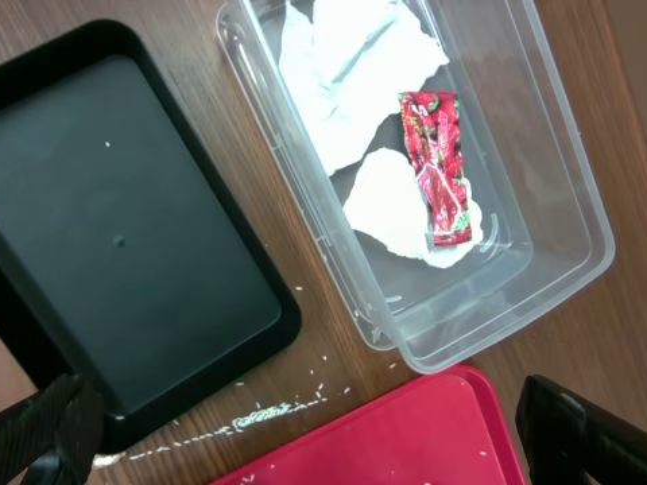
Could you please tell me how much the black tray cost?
Can't tell from the photo.
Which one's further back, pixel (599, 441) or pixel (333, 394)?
pixel (333, 394)
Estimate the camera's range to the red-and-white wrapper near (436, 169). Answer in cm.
37.7
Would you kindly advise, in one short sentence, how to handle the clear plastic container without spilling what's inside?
Please grip it firmly by the rim and keep it level while moving it.
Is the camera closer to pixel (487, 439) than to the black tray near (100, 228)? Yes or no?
No
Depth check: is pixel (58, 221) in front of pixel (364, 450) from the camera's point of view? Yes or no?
Yes
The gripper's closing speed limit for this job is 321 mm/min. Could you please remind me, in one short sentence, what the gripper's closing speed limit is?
The gripper's closing speed limit is 321 mm/min.
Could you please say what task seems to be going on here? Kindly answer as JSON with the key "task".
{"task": "possibly tidying or sorting a table with trays, crumpled white tissues, a red wrapper and scattered white grains"}
